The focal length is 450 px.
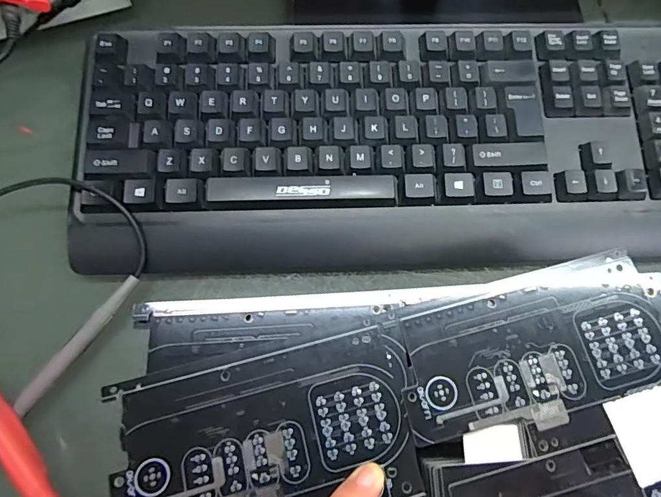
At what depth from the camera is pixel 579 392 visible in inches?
7.40

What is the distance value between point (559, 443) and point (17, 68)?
1.336 ft

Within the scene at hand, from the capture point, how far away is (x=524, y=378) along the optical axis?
19.1 centimetres

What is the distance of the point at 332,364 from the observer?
0.646ft

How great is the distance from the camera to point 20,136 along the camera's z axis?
0.416 m

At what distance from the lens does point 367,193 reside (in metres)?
0.269

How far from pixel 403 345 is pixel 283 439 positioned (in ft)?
0.211

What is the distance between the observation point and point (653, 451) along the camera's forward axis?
17.9 cm

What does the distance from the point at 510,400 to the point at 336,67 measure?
0.711 ft

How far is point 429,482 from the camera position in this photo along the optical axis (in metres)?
0.188

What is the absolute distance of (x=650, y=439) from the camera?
181mm

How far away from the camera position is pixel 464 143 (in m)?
0.273

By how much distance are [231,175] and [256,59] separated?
7.9 cm

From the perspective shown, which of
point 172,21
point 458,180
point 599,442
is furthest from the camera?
point 172,21

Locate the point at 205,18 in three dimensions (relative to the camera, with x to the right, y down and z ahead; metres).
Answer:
(-0.101, -0.189, 0.371)

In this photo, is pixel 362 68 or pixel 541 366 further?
pixel 362 68

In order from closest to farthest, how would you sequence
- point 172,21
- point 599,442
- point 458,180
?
point 599,442
point 458,180
point 172,21

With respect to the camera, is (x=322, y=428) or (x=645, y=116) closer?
(x=322, y=428)

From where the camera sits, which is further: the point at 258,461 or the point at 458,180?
the point at 458,180

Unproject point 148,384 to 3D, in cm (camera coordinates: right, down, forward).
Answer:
(-7.7, 5.8, 19.8)

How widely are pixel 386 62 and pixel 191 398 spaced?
8.86 inches

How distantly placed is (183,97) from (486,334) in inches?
8.84

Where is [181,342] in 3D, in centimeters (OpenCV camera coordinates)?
(-6.5, 4.1, 20.3)
